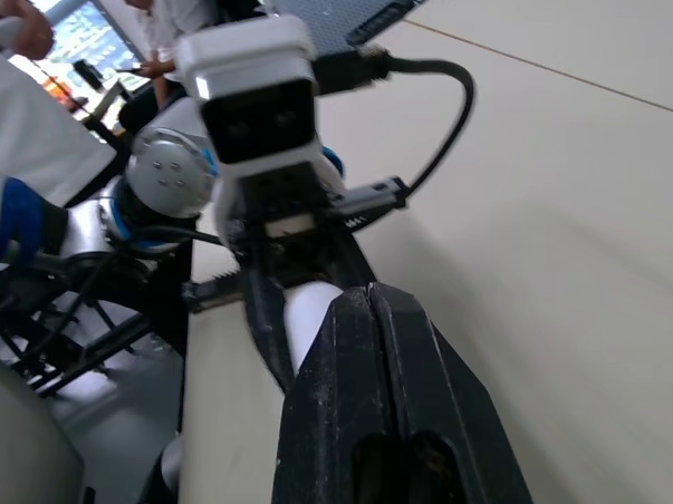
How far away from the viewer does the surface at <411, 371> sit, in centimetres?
Looks like 6.4 centimetres.
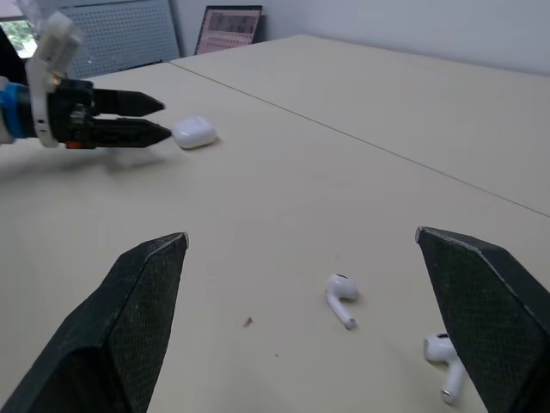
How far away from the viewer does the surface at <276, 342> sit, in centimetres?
Looks like 17.6 centimetres.
